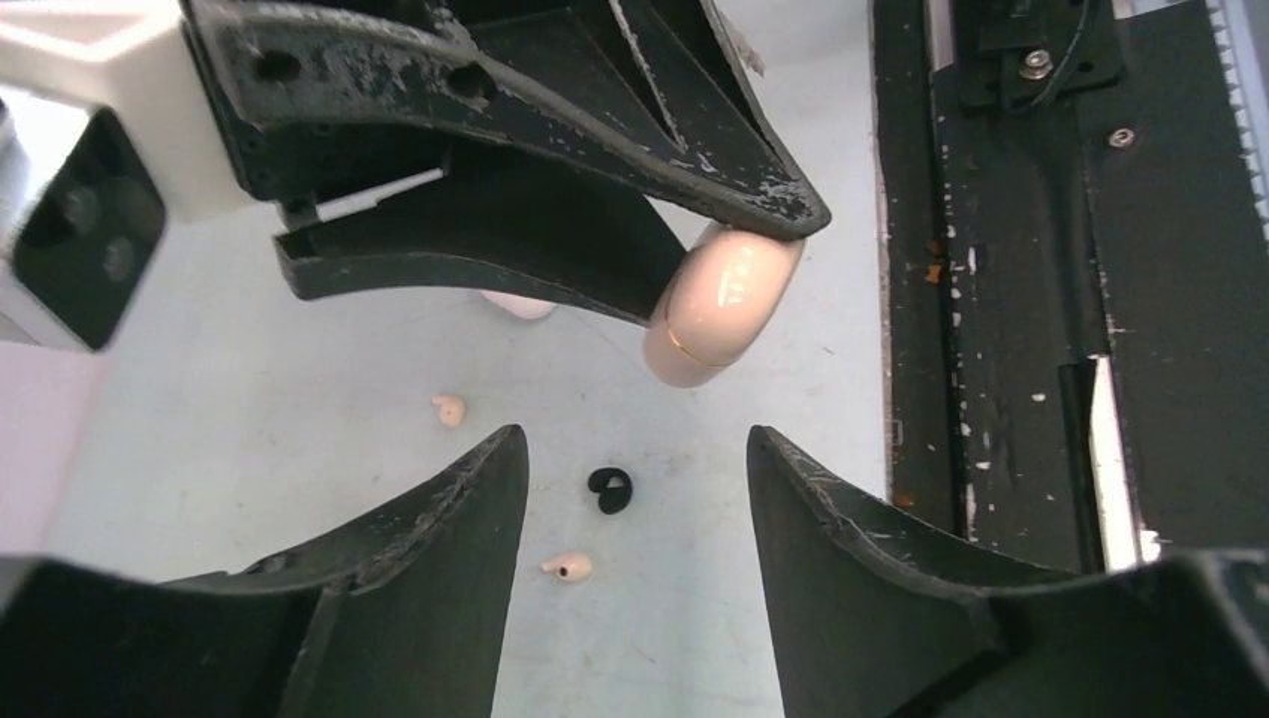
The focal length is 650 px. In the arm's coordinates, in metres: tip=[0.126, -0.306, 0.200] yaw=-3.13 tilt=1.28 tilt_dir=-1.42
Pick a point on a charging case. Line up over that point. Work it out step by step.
Charging case: pixel (719, 298)
Where the gripper would land: (799, 523)
Error right in the picture ≈ 0.027 m (as if seen from straight overhead; perspective puts the point's pixel left of the landing spot)
Error up in the picture ≈ 0.025 m
Picture right, in the arm's axes = (cos(yaw), sin(yaw)) = (cos(-3.13), sin(-3.13)) = (-1.000, -0.012)
Picture up, in the arm's axes = (-sin(yaw), cos(yaw)) = (0.012, -1.000)
Move = error right * picture right + error up * picture up = 0.027 * (-1.000, -0.012) + 0.025 * (0.012, -1.000) = (-0.027, -0.025) m
New position = tip + move = (0.126, -0.306) + (-0.027, -0.025) = (0.099, -0.331) m
Distance to move = sqrt((-0.027)^2 + (-0.025)^2) = 0.037 m
Lined up to begin with (within 0.02 m)? 0.037 >= 0.02, so no
